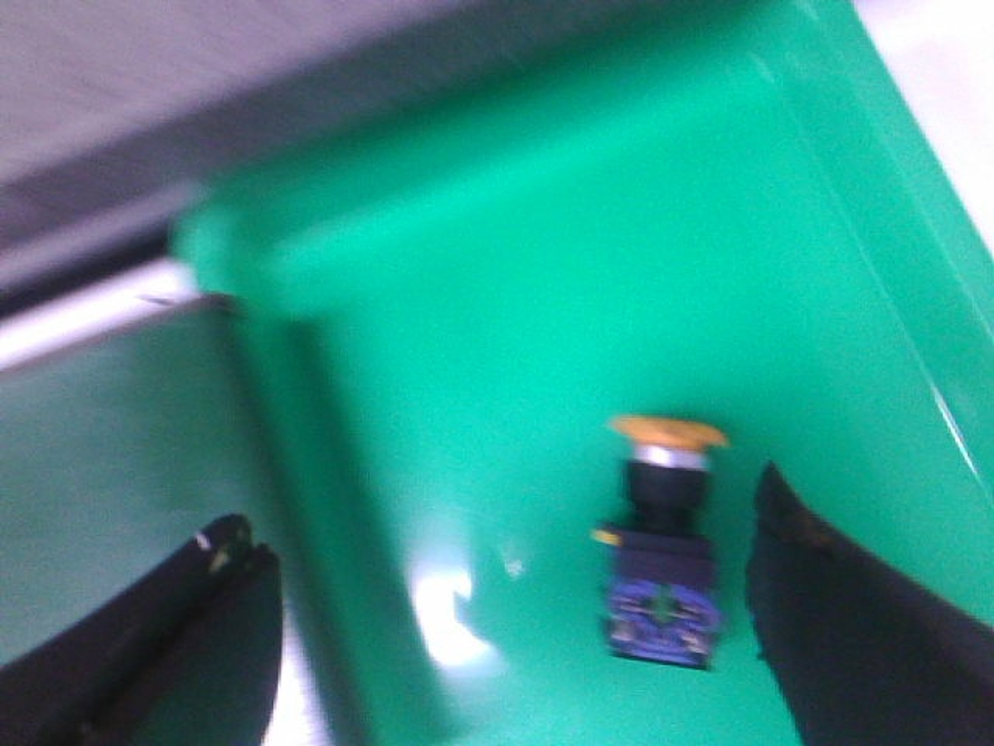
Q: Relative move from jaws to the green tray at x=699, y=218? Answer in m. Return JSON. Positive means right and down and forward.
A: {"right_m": 0.075, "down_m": -0.017, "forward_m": 0.195}
